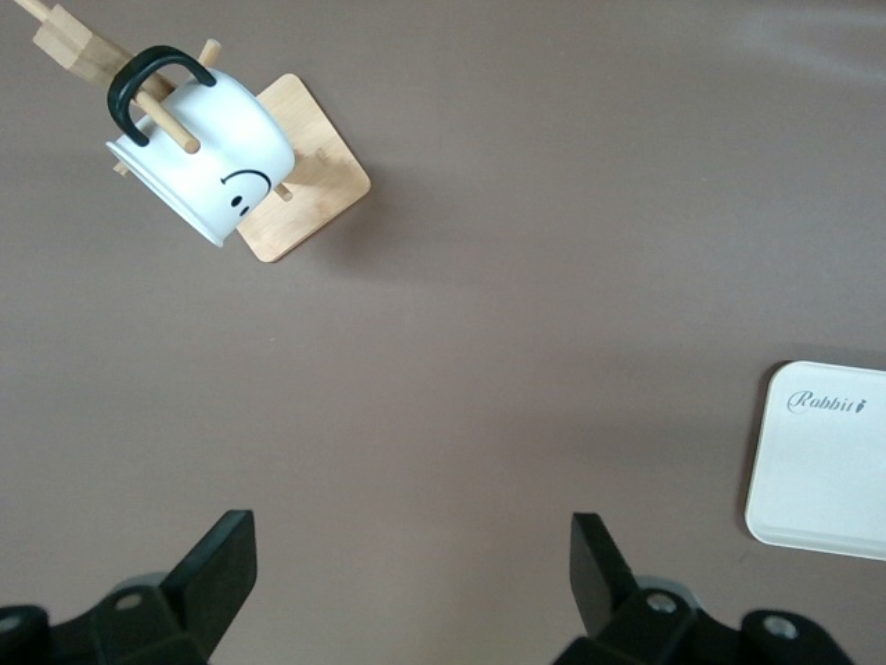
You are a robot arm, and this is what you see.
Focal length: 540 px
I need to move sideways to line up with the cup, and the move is 6 inches to the left.
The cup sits 14 inches from the camera.
